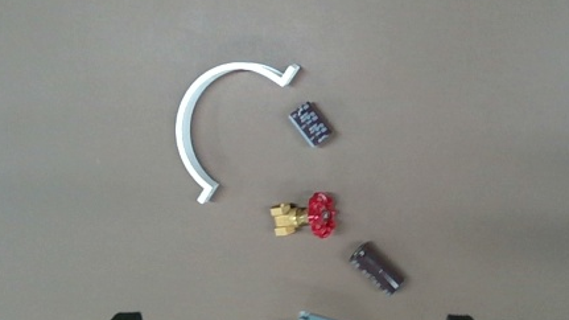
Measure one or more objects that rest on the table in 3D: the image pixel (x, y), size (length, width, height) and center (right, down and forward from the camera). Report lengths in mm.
black capacitor: [367, 258], [64, 29, 23], [110, 125, 594] mm
white curved plastic part: [184, 135], [194, 96, 23], [-75, -55, 616] mm

